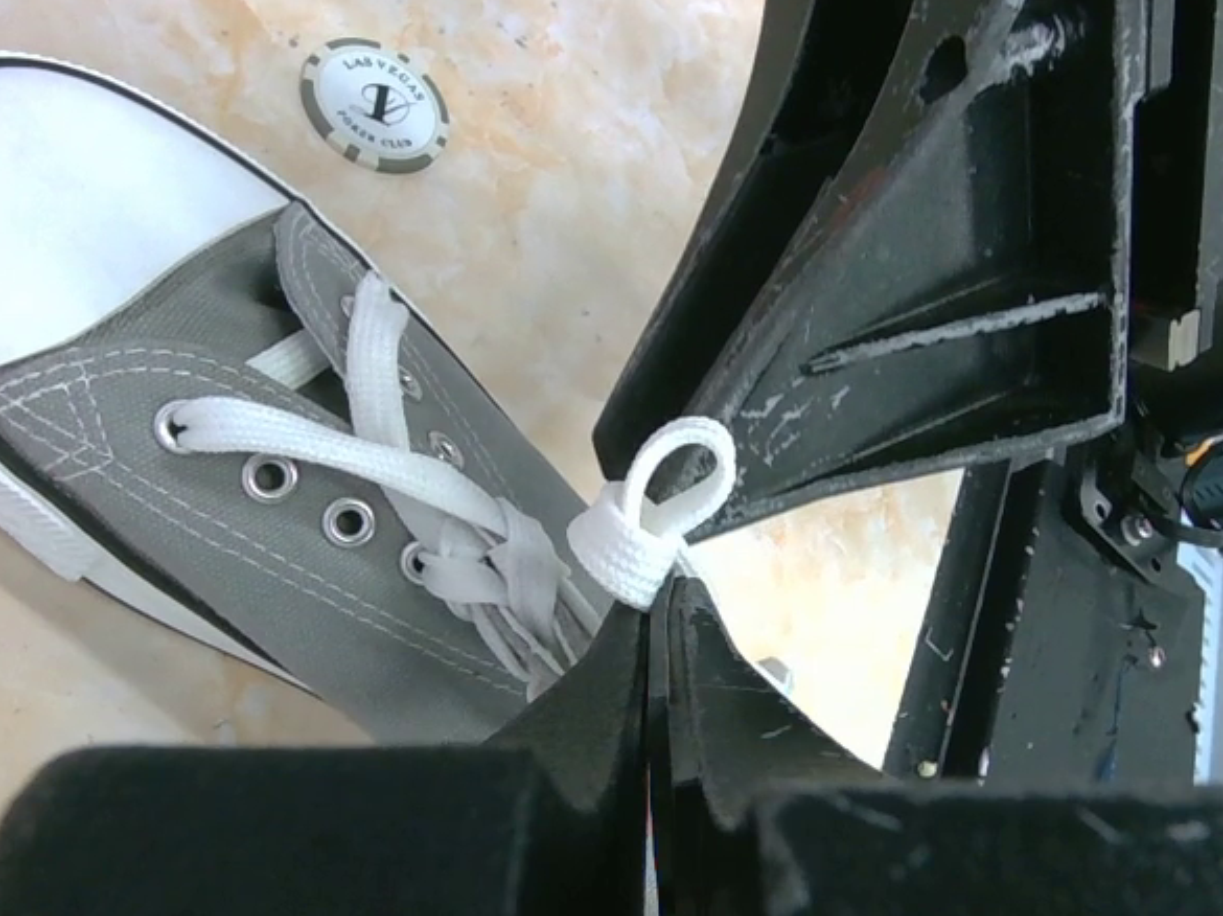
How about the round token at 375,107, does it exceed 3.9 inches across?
No

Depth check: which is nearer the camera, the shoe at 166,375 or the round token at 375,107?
The shoe

